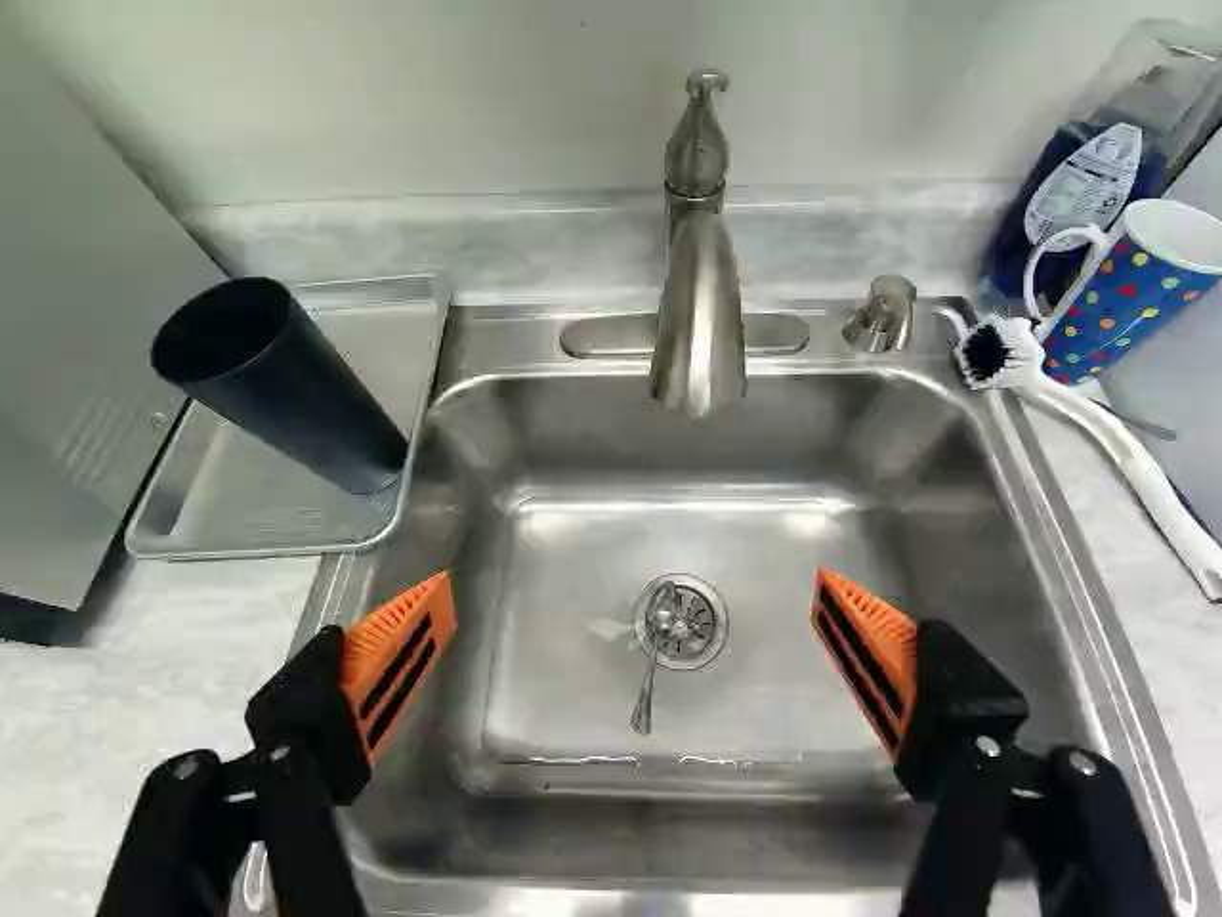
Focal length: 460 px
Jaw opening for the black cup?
around 80 mm

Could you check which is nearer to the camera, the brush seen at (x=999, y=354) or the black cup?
the black cup

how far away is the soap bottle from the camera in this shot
around 325 mm

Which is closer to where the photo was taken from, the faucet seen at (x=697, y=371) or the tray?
the faucet

